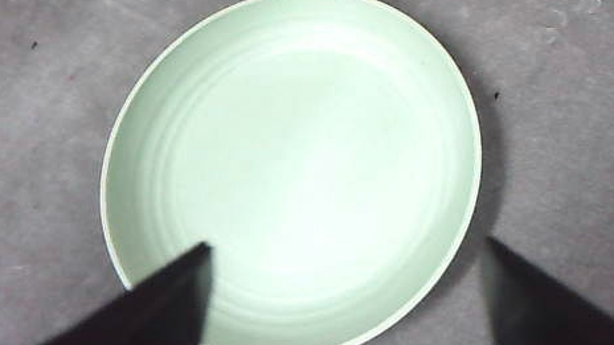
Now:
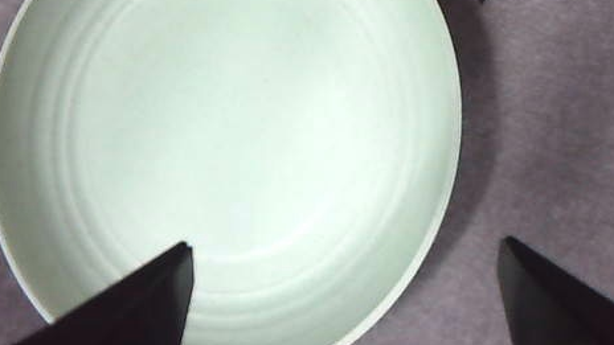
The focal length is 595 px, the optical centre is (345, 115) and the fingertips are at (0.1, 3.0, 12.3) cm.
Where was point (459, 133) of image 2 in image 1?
[477, 182]
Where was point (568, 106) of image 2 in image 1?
[556, 175]
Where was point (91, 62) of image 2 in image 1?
[193, 112]
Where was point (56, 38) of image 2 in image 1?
[172, 90]
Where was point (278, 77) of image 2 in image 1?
[339, 136]
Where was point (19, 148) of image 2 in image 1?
[128, 168]
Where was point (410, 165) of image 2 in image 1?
[437, 206]
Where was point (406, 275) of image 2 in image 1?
[424, 289]
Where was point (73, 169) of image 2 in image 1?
[165, 191]
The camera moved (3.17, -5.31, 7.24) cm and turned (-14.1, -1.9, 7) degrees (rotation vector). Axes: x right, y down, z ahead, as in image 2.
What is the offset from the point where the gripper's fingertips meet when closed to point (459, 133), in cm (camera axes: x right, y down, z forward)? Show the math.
Match in image 1: (477, 182)
Lens distortion: small
Corrected for the turn = (477, 182) rotated by (14.1, 1.9, -7) degrees = (497, 17)
Parallax in y = 17 - 133 = -116 px
Pixels from centre = 17 - 115 = -98 px
Depth = (focal length * move down - pixels from centre * move ahead) / parallax = (595 * (-5.31) - (-98) * 7.24) / (-116) = (-3159.45 - (-709.52)) / (-116) = -2449.93 / (-116) = 21.1 cm
Right of the camera = (x - centre x) * depth / focal length = (459 - 345) * 21.1 / 595 = 4.0 cm
Down from the camera = (y - centre y) * depth / focal length = (133 - 115) * 21.1 / 595 = 0.6 cm
Offset = (right, down, depth) - fingertips = (4.0, 0.6, 21.1) - (0.1, 3.0, 12.3) = (3.9, -2.4, 8.8) cm
Would the fingertips close on that exact spot? no
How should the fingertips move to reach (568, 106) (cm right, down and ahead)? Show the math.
Match in image 1: (556, 175)
Lens distortion: small
Corrected for the turn = (556, 175) rotated by (14.1, 1.9, -7) degrees = (578, 0)
Parallax in y = 0 - 106 = -106 px
Pixels from centre = 0 - 115 = -115 px
Depth = (focal length * move down - pixels from centre * move ahead) / parallax = (595 * (-5.31) - (-115) * 7.24) / (-106) = (-3159.45 - (-832.6)) / (-106) = -2326.85 / (-106) = 22.0 cm
Right of the camera = (x - centre x) * depth / focal length = (568 - 345) * 22.0 / 595 = 8.2 cm
Down from the camera = (y - centre y) * depth / focal length = (106 - 115) * 22.0 / 595 = -0.3 cm
Offset = (right, down, depth) - fingertips = (8.2, -0.3, 22.0) - (0.1, 3.0, 12.3) = (8.1, -3.3, 9.7) cm
Would the fingertips close on that exact spot? no
